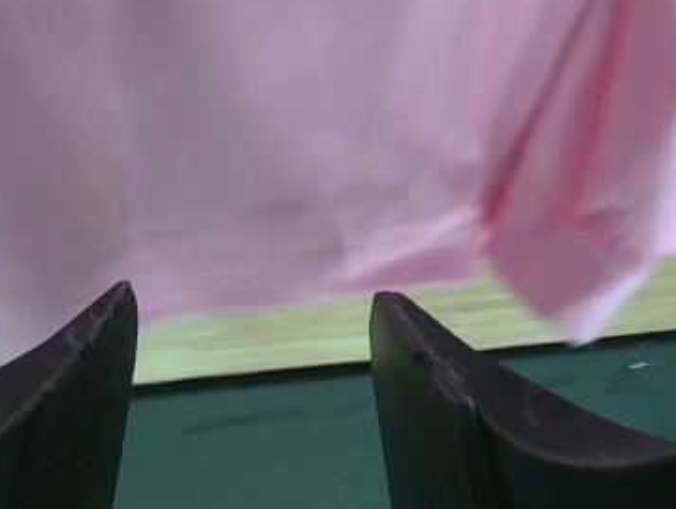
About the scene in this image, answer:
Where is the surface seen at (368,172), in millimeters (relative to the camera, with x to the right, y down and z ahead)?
(7, -19, 170)

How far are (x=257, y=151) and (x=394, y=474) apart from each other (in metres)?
0.073

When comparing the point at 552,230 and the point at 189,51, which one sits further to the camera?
the point at 552,230

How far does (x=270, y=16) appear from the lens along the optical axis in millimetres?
144

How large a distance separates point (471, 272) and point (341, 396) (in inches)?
1.97

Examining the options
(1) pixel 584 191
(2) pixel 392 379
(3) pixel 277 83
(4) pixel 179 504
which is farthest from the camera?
(4) pixel 179 504

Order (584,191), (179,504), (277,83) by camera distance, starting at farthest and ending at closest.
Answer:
(179,504) > (584,191) > (277,83)

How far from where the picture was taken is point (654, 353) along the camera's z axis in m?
0.231

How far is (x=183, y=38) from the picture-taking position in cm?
14.2

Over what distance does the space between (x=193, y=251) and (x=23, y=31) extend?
0.202 ft

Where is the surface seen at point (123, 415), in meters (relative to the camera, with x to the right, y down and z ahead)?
(-0.039, 0.029, 0.132)

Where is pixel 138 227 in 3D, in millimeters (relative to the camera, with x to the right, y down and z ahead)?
(-45, -6, 163)

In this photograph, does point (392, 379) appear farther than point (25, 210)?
No

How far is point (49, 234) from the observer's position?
0.520 ft

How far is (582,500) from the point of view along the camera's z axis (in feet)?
0.187

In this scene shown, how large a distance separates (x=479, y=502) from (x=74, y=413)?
0.052 metres

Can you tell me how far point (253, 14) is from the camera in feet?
0.468

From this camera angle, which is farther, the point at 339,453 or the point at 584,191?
the point at 339,453

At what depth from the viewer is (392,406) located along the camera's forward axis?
0.128 m

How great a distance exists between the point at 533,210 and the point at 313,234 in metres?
0.054

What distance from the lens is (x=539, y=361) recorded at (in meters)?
0.222

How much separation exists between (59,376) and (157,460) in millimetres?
117

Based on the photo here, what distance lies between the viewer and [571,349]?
0.731 ft
